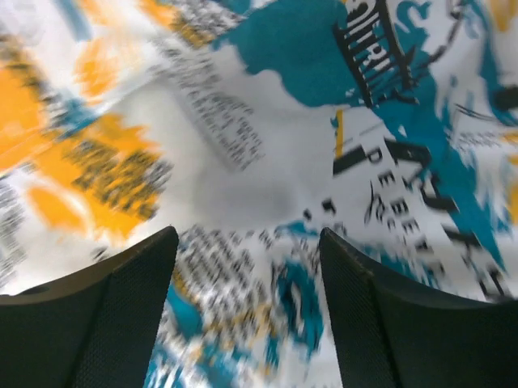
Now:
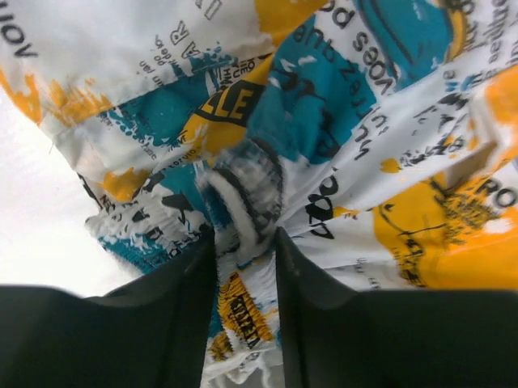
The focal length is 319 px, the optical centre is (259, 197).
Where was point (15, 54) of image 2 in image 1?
out of view
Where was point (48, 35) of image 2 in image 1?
out of view
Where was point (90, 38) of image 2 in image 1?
out of view
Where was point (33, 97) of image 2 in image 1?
out of view
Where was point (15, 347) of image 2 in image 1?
on the gripper
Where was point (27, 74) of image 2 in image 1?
out of view
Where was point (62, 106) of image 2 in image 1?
out of view
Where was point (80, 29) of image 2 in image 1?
out of view
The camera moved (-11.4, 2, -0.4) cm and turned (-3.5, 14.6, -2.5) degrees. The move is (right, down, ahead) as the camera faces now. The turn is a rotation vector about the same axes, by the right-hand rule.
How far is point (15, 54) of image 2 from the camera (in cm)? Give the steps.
Same point in image 1: out of view, so can't triangulate
Estimated depth ~ 11.8 cm
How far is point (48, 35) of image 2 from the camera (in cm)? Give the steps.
Same point in image 1: out of view, so can't triangulate
Estimated depth ~ 11.8 cm
